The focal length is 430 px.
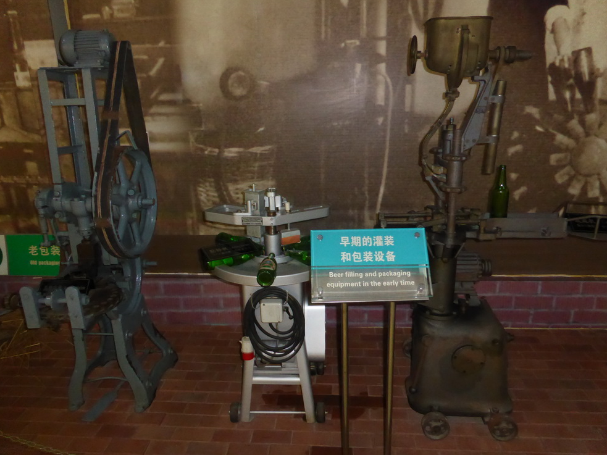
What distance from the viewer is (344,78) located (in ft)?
9.87

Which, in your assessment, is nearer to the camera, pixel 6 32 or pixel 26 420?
pixel 26 420

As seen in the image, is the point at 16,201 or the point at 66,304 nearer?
the point at 66,304

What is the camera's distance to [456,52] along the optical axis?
7.57 ft

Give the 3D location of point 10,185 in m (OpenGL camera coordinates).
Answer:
(-2.31, 0.33, -3.39)

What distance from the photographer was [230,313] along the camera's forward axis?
3.56 m

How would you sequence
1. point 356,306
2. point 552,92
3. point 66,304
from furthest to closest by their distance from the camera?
point 356,306 → point 552,92 → point 66,304

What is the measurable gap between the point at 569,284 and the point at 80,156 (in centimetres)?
352

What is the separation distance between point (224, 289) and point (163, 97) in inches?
60.8

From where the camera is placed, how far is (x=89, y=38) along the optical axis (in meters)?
2.38

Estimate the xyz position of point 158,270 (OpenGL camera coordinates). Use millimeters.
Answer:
(-1185, -353, -3520)

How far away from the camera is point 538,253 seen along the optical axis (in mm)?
3275

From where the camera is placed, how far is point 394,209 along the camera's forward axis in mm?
3228

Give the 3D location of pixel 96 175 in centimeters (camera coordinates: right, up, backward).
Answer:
(-107, 27, -224)

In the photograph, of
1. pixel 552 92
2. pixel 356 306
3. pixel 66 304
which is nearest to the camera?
pixel 66 304

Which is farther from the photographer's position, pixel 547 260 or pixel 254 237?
pixel 547 260

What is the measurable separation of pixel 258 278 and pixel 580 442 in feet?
6.24

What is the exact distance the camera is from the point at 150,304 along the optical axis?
359 cm

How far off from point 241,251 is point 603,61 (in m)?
2.63

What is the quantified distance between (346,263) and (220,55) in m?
1.99

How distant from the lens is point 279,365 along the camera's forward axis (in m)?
2.61

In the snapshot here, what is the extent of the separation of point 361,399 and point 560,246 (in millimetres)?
1909

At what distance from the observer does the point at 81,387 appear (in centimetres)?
262
